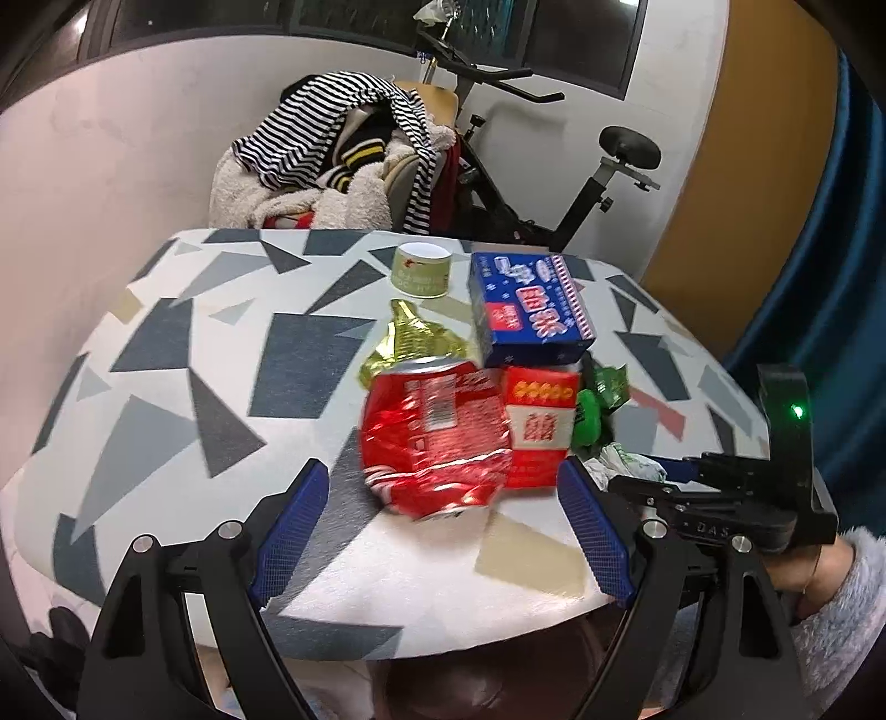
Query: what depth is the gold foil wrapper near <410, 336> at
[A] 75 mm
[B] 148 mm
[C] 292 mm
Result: [C] 292 mm
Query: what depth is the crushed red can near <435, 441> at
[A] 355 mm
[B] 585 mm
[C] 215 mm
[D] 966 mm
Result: [C] 215 mm
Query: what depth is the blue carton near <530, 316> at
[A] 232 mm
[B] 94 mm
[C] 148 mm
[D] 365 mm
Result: [A] 232 mm
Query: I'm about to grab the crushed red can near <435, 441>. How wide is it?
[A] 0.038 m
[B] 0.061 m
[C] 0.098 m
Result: [C] 0.098 m
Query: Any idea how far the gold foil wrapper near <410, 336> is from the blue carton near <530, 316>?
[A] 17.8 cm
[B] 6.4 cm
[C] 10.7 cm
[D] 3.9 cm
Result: [C] 10.7 cm
